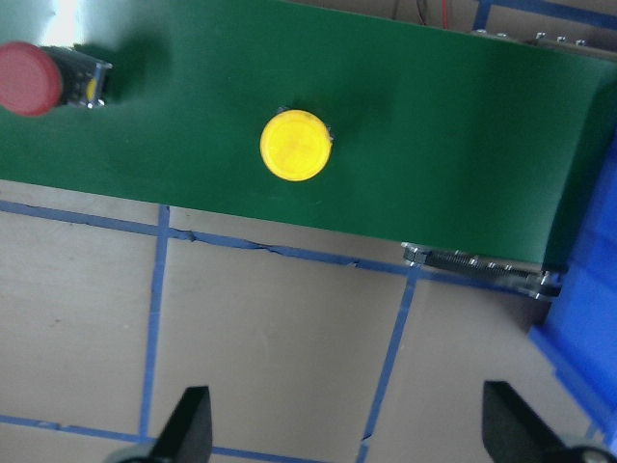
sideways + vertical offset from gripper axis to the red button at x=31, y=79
In the gripper frame, pointing the fingers straight at the red button at x=31, y=79 calls for a shift of 0.171 m to the left and 0.133 m up.

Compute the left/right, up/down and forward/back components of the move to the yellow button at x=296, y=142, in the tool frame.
It's 0.021 m to the left, 0.099 m up and 0.124 m forward.

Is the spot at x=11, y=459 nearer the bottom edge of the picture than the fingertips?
Yes.

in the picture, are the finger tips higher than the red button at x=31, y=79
No.

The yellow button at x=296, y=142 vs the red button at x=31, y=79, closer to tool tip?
That would be the yellow button.

